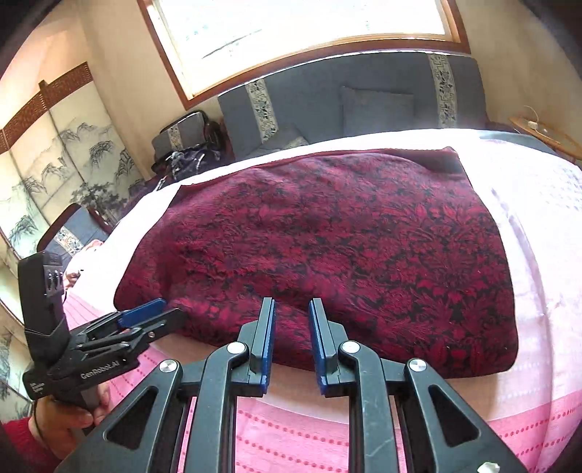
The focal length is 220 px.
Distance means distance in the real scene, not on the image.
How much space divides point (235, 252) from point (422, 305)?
0.525 feet

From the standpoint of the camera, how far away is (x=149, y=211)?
0.52 meters

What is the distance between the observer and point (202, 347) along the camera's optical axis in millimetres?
182

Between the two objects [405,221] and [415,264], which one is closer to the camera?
[415,264]

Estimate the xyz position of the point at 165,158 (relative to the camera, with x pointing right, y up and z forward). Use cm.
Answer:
(-88.2, 62.4, 132.1)

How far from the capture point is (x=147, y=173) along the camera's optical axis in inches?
68.54

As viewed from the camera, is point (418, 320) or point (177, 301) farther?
point (177, 301)

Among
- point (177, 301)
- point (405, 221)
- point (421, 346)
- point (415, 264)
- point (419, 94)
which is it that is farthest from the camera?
point (419, 94)

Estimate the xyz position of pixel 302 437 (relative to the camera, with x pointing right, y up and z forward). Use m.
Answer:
(0.008, -0.125, 0.105)

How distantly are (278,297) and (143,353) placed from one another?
0.18 meters

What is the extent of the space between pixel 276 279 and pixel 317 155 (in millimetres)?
163

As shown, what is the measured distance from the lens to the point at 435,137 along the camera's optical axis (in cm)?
34.3

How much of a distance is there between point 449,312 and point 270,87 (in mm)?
1367

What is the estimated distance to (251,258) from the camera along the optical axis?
0.627 ft

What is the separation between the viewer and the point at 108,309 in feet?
0.88

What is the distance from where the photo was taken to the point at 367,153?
0.714ft

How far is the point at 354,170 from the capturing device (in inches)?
8.13

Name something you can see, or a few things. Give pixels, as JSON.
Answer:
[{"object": "painted folding screen", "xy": [61, 163]}, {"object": "small wooden table", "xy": [546, 134]}]
